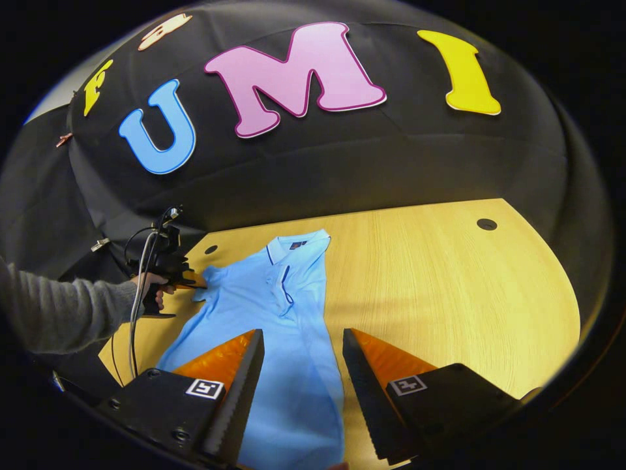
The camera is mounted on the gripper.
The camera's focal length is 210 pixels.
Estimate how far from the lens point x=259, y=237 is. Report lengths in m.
roughly 0.647 m
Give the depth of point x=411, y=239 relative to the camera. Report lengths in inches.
roughly 16.0 in
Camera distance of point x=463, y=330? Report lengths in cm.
roughly 19.9 cm
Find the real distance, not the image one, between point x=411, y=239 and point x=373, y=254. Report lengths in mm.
roughly 94 mm
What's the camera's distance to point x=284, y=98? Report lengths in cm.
roughly 36.5 cm
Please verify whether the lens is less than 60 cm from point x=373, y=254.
yep
